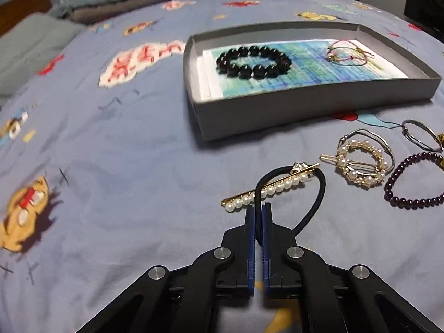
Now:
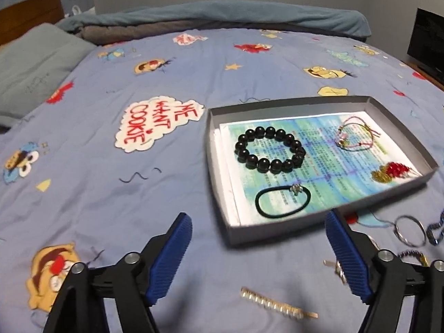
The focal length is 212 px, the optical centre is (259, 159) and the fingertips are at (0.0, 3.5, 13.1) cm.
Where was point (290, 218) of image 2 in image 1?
[270, 91]
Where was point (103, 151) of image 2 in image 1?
[87, 93]
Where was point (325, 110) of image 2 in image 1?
[313, 35]
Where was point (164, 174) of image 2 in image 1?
[142, 94]
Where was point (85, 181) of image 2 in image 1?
[66, 119]
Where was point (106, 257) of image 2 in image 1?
[71, 174]
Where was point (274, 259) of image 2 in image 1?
[256, 154]
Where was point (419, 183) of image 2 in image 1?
[421, 90]
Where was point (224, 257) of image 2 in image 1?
[196, 158]
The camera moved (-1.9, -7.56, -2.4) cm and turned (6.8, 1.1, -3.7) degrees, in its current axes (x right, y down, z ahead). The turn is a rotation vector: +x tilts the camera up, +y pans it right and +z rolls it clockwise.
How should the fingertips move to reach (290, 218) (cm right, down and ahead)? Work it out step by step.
In image 1: (270, 91)
Lens distortion: small
With the camera's turn undone = (270, 91) rotated by (-6.8, -1.1, 3.7) degrees = (269, 119)
Shift in y = 119 - 218 = -99 px
Pixels from centre = 119 - 159 = -40 px
Depth = (focal length * move down - pixels from centre * move ahead) / shift = (212 * (-7.56) - (-40) * (-2.4)) / (-99) = (-1602.72 - 96) / (-99) = -1698.72 / (-99) = 17.2 cm
Right of the camera: about 2.6 cm
Down from the camera: about 5.0 cm
Offset = (right, down, depth) - fingertips = (2.6, 5.0, 17.2) - (0.0, 3.5, 13.1) = (2.6, 1.5, 4.1) cm
Is that point where the fingertips would close? no
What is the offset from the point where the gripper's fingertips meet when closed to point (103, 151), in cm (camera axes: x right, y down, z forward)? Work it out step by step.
In image 1: (87, 93)
Lens distortion: too large to triangulate
Depth by eye: about 25.1 cm
Right of the camera: about -23.1 cm
Down from the camera: about -1.3 cm
Offset = (right, down, depth) - fingertips = (-23.1, -1.3, 25.1) - (0.0, 3.5, 13.1) = (-23.1, -4.8, 12.0) cm
Is that point where the fingertips would close? no
